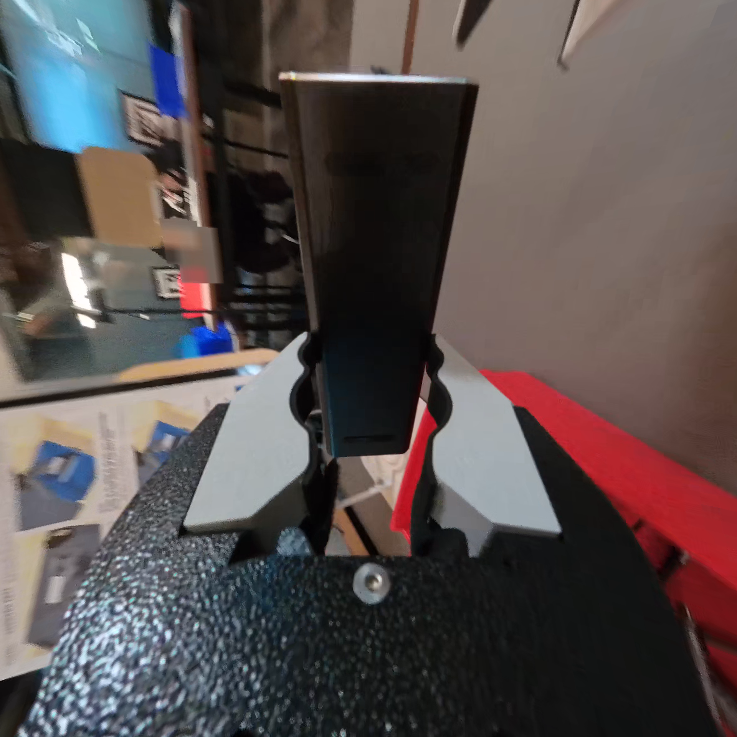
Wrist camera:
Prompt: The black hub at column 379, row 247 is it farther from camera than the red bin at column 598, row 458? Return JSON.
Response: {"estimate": false}

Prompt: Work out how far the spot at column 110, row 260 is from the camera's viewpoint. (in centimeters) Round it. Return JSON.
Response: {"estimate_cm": 303}

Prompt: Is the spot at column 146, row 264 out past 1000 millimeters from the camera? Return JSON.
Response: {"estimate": true}

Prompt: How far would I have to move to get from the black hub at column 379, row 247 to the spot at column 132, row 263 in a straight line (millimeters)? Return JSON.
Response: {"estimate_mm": 3954}

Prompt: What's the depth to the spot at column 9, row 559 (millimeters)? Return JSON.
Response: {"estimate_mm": 339}

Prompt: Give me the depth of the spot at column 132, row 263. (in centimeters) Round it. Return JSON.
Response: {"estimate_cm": 310}

